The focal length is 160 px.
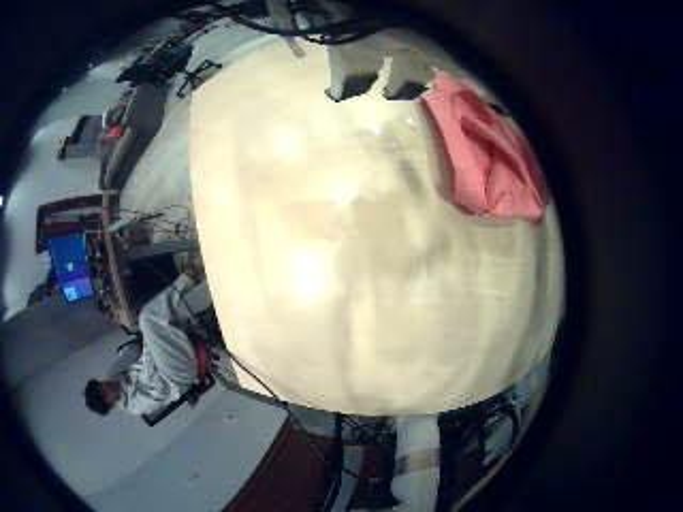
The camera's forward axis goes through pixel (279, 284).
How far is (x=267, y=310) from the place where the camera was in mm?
253

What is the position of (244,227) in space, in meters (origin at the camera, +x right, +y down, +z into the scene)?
(-0.052, -0.086, 0.229)

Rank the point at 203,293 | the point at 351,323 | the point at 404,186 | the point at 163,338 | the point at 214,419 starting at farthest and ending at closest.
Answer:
the point at 214,419, the point at 203,293, the point at 163,338, the point at 351,323, the point at 404,186

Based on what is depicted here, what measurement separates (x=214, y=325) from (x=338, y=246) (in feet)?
4.47

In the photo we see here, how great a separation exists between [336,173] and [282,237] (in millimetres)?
104

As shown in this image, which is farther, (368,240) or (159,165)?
(159,165)

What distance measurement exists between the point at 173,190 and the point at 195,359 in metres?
1.68

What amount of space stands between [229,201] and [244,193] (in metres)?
0.03

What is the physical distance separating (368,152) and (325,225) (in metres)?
0.10

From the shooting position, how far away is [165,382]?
73.3cm

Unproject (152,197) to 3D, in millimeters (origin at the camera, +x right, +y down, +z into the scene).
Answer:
(-1690, -1162, 1599)

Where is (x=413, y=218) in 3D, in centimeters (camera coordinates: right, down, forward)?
(14.6, -7.2, 13.4)

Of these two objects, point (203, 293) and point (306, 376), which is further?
point (203, 293)

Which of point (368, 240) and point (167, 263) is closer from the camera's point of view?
point (368, 240)

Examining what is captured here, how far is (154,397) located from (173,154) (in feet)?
7.46

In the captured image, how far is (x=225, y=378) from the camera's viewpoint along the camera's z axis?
5.576 ft

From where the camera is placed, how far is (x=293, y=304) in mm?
229

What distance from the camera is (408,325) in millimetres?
164

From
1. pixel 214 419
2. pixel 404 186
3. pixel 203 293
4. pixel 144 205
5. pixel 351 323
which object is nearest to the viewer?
pixel 404 186

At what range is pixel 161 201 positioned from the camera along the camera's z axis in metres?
1.52

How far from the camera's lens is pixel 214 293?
300 millimetres

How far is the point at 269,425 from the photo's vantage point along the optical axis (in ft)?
4.00

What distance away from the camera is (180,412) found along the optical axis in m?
1.28
